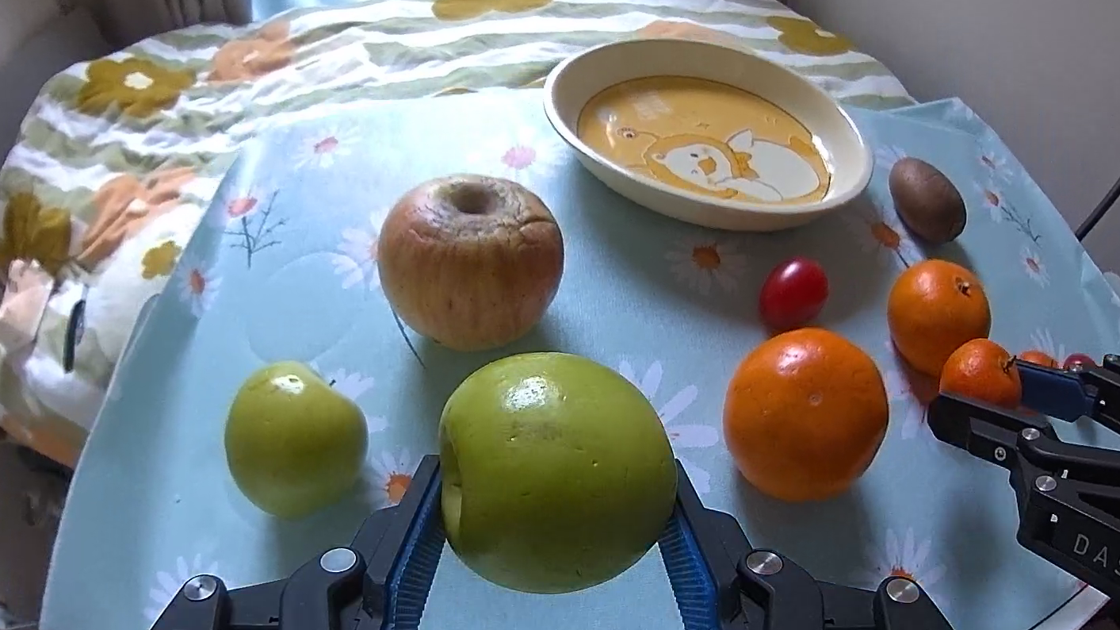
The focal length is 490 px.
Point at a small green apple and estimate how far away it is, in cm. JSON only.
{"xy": [293, 439], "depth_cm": 13.8}
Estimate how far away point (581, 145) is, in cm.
22.6
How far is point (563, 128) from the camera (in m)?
0.235
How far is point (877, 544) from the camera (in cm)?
15.1
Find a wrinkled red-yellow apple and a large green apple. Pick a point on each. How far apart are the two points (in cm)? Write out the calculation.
Wrinkled red-yellow apple: pixel (472, 261), depth ~ 15.7 cm
Large green apple: pixel (557, 470), depth ~ 9.1 cm
Difference in the image plane ~ 5.7 cm
Depth difference = 15.7 - 9.1 = 6.6 cm
Distance = sqrt(difference in the image plane**2 + depth difference**2) = sqrt(5.7**2 + 6.6**2) = 8.7 cm
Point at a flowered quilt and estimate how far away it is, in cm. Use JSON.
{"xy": [160, 121], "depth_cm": 68.6}
